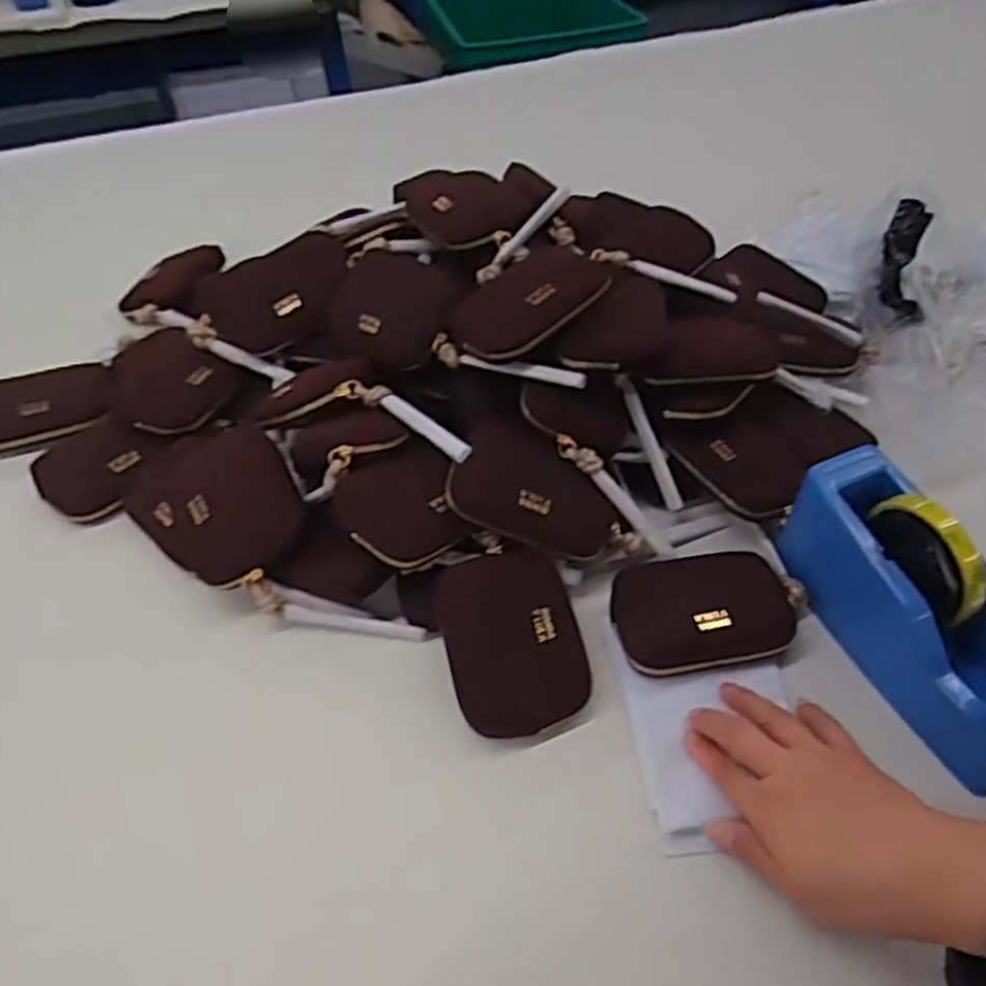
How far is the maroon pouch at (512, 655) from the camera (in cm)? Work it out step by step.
Endpoints: (483, 554), (534, 736)
Real span ≈ 12.1 cm
Span in the image = √((534 - 483)² + (736 - 554)²) = 189 px
Focal length ≈ 770 px
Depth = focal length · real span / span in the image = 770 · 12.1 / 189 = 49.3 cm
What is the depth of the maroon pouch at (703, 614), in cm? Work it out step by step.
Endpoints: (611, 624), (792, 592)
Real span ≈ 12.2 cm
Span in the image = √((792 - 611)² + (624 - 592)²) = 184 px
Depth = focal length · real span / span in the image = 770 · 12.2 / 184 = 51.1 cm
